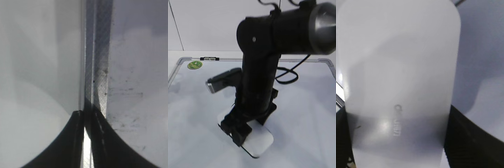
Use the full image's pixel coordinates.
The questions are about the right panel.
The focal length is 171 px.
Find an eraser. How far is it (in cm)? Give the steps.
Position in the image: (398, 70)
Opposite edges: (343, 84), (453, 84)
Size in the image = 453 − 343 = 110 px
Physical size ≈ 5.8 cm
Distance from the camera = focal length × physical size / size in the image = 171 × 5.8 / 110 = 9.0 cm
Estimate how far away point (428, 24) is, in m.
0.080
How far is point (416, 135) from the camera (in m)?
0.102
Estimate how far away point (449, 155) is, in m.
0.102
